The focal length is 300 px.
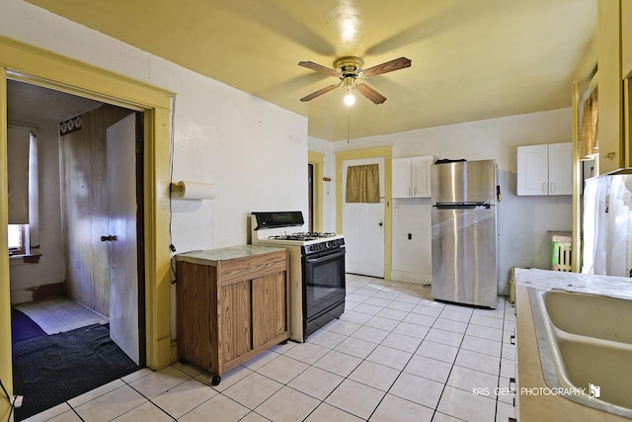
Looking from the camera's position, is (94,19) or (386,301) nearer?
(94,19)

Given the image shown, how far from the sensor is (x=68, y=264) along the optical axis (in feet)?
13.4

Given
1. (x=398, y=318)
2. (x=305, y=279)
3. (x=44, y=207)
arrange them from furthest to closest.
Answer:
(x=44, y=207), (x=398, y=318), (x=305, y=279)

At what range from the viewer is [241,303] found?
7.66ft

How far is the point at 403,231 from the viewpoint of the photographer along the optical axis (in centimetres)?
477

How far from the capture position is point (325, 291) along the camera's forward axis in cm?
306

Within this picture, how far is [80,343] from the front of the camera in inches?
108

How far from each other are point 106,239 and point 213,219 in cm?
99

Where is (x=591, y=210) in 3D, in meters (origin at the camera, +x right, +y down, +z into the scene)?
(2.10, -0.01, 2.28)

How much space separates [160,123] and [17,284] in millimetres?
3365

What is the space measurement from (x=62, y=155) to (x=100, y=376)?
10.6 ft

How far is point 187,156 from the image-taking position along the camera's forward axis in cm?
254

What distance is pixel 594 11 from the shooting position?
1750 mm

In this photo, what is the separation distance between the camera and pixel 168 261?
7.86 feet

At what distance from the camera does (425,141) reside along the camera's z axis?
4543mm

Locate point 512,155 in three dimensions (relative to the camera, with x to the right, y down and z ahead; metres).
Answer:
(2.59, -0.73, 3.95)

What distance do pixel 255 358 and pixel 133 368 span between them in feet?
3.09

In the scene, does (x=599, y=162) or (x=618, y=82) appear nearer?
(x=618, y=82)

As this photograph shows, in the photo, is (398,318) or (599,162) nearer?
(599,162)

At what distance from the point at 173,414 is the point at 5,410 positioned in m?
0.87

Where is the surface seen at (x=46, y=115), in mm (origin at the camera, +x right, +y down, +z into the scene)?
(-3346, -1191, 3715)

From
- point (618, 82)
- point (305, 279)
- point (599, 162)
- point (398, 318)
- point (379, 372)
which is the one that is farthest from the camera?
point (398, 318)

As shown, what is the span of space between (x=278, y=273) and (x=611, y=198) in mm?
2444
